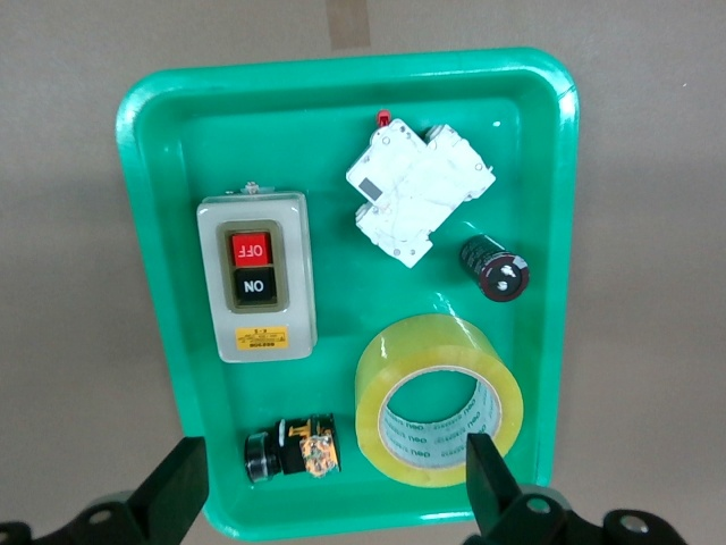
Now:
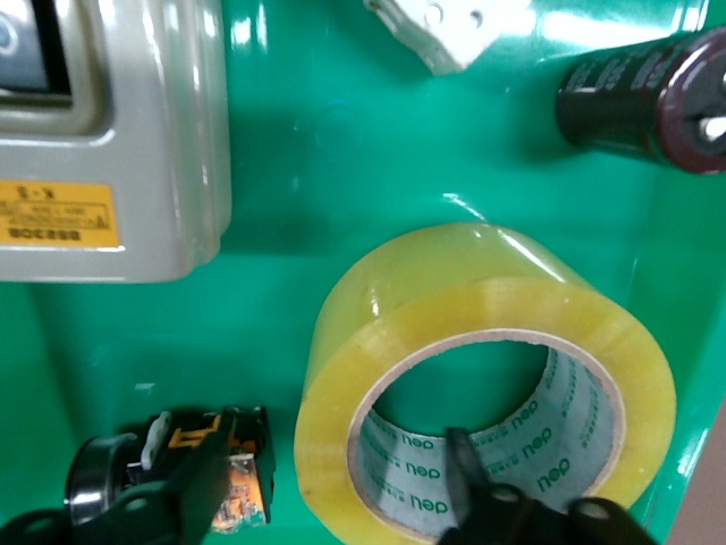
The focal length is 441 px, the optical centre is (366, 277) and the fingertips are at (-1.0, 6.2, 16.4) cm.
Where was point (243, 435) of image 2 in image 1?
[324, 427]
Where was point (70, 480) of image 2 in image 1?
[246, 454]
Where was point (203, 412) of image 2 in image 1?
[301, 418]
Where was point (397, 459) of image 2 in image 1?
[404, 434]
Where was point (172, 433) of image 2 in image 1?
[289, 429]
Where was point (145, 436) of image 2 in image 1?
[277, 431]
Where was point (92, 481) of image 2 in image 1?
[256, 454]
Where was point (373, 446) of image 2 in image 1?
[391, 427]
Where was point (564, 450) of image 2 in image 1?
[484, 420]
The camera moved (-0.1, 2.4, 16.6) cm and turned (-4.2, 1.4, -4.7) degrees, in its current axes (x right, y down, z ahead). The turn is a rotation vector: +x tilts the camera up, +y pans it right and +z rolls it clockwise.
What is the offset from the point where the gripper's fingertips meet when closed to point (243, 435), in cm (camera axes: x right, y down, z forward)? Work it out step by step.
In image 1: (324, 427)
Lens distortion: small
Without the rotation = (324, 427) rotated by (4.2, -1.4, 4.7) degrees = (303, 388)
Disparity in x = 303 − 243 = 60 px
Pixels from centre = 303 − 366 = -63 px
Depth = (focal length × move right − pixels from centre × move ahead) ÷ disparity = (441 × (-0.1) − (-63) × 16.6) ÷ 60 = (-44.1 − (-1045.8)) ÷ 60 = 1001.7 ÷ 60 = 16.7 cm
Right of the camera = (x − centre x) × depth ÷ focal length = (243 − 366) × 16.7 ÷ 441 = -4.7 cm
Down from the camera = (y − centre y) × depth ÷ focal length = (435 − 277) × 16.7 ÷ 441 = 6.0 cm
Offset = (right, down, depth) − fingertips = (-4.7, 6.0, 16.7) − (-1.0, 6.2, 16.4) = (-3.7, -0.2, 0.3) cm
If I closed now, would that point be between the fingertips? maybe
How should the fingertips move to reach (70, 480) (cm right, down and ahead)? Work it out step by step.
In image 1: (246, 454)
Lens distortion: small
Without the rotation = (246, 454) rotated by (4.2, -1.4, 4.7) degrees = (225, 408)
Disparity in x = 225 − 70 = 155 px
Pixels from centre = 225 − 366 = -141 px
Depth = (focal length × move right − pixels from centre × move ahead) ÷ disparity = (441 × (-0.1) − (-141) × 16.6) ÷ 155 = (-44.1 − (-2340.6)) ÷ 155 = 2296.5 ÷ 155 = 14.8 cm
Right of the camera = (x − centre x) × depth ÷ focal length = (70 − 366) × 14.8 ÷ 441 = -9.9 cm
Down from the camera = (y − centre y) × depth ÷ focal length = (480 − 277) × 14.8 ÷ 441 = 6.8 cm
Offset = (right, down, depth) − fingertips = (-9.9, 6.8, 14.8) − (-1.0, 6.2, 16.4) = (-8.9, 0.6, -1.6) cm
If I closed now, would that point be between the fingertips? no
